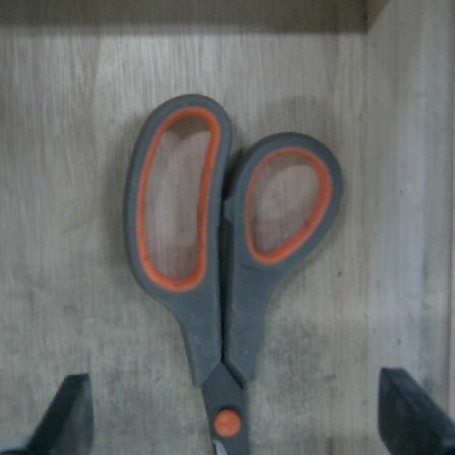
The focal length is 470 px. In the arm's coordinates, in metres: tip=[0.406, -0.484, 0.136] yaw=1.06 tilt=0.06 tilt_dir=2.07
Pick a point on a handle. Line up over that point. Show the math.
Handle: at (191, 297)
Going straight down, the gripper lands at: (228, 369)
Offset right in the image ≈ -0.013 m
Offset up in the image ≈ 0.028 m
Image right, in the arm's axes = (cos(yaw), sin(yaw)) = (cos(1.06), sin(1.06)) = (0.489, 0.872)
Image up, in the arm's axes = (-sin(yaw), cos(yaw)) = (-0.872, 0.489)
Move = offset right × image right + offset up × image up = -0.013 × (0.489, 0.872) + 0.028 × (-0.872, 0.489) = (-0.031, 0.002) m
New position = tip + move = (0.406, -0.484) + (-0.031, 0.002) = (0.375, -0.482) m
Length of the move = √((-0.031)² + 0.002²) = 0.031 m
Lined up to begin with (within 0.02 m)? 0.031 ≥ 0.02, so no
